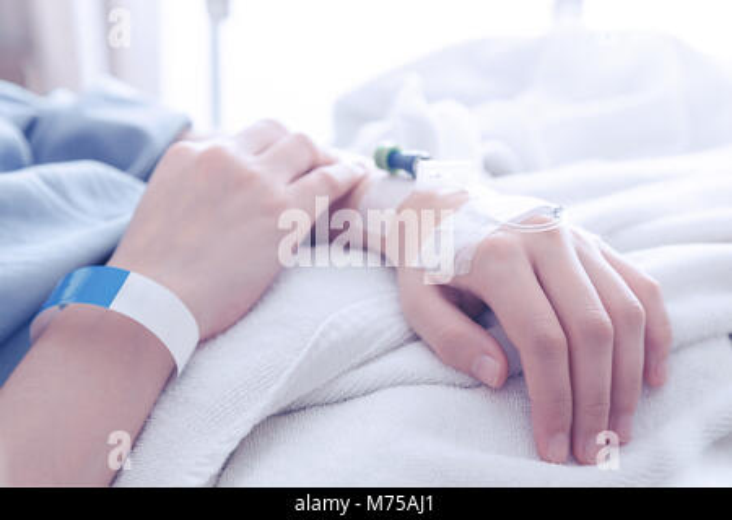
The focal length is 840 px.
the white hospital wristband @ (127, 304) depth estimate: 14.1 in
